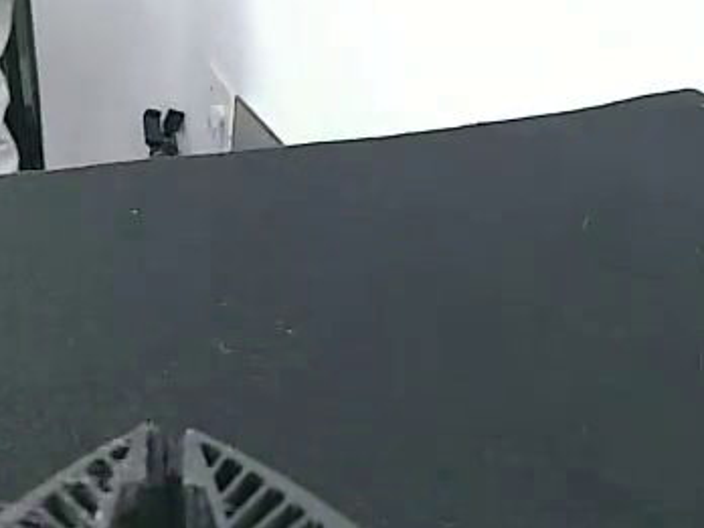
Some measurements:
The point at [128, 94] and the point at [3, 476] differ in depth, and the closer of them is the point at [3, 476].
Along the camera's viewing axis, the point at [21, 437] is 27.0cm out.
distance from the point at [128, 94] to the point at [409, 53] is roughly 46.4cm
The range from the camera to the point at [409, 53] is 64.8cm.
